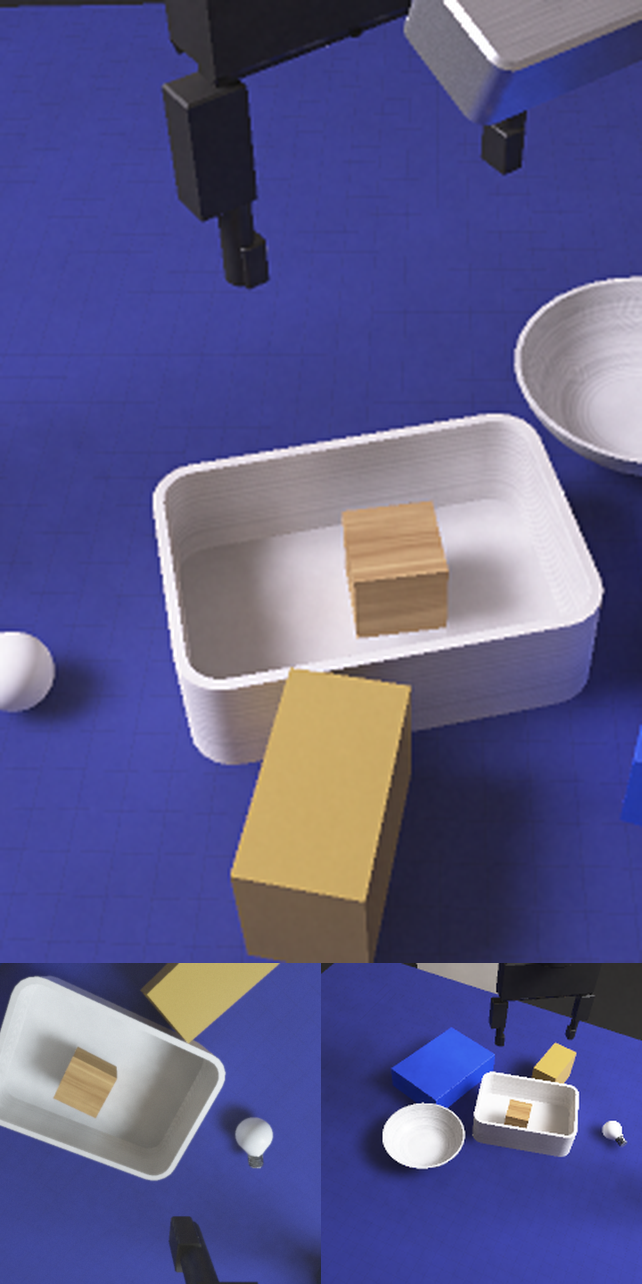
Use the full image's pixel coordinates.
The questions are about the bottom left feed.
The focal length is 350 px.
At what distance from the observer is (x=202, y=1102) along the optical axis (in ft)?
1.108

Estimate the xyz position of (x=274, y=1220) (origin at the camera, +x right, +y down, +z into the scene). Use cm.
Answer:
(14.9, 12.8, 47.9)

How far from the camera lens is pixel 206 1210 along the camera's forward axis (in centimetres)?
46.0

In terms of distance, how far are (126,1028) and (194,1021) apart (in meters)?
0.089

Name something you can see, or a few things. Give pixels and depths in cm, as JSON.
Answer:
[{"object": "cube", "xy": [87, 1083], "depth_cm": 32.1}, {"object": "bulb", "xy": [254, 1139], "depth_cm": 38.2}, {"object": "block", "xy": [200, 991], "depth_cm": 28.0}, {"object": "bin", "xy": [140, 1096], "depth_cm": 38.2}]

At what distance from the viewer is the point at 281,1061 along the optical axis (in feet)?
1.280

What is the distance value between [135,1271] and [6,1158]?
24.3cm

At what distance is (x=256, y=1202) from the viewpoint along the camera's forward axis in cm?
46.3

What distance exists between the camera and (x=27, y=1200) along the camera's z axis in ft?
1.383

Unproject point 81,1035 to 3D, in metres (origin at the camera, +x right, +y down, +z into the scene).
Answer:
(-0.081, -0.090, 0.348)

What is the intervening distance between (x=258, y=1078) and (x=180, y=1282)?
0.310 m

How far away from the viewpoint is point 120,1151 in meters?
0.370

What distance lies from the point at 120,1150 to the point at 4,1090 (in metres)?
0.140

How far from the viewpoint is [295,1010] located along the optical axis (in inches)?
14.57

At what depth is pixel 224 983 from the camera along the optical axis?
0.919ft
